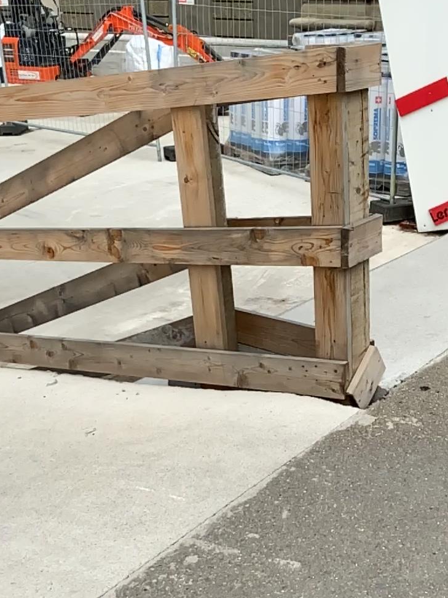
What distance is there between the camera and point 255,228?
3.17 meters

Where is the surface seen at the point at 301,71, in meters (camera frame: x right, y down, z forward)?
(0.23, -0.67, 2.92)

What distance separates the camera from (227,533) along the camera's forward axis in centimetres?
247

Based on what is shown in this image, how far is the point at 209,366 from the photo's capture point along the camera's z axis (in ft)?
11.2

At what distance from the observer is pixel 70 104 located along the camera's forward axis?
139 inches

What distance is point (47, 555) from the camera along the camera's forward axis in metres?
2.42

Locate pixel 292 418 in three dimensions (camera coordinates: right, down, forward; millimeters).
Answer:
(215, 375, 3081)

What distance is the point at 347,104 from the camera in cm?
290

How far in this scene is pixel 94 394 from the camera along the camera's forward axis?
3.58 m

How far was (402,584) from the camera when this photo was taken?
224 cm

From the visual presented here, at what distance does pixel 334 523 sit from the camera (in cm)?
248

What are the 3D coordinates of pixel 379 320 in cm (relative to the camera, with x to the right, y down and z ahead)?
(61, 8, 378)

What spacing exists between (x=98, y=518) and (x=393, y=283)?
2.05 m
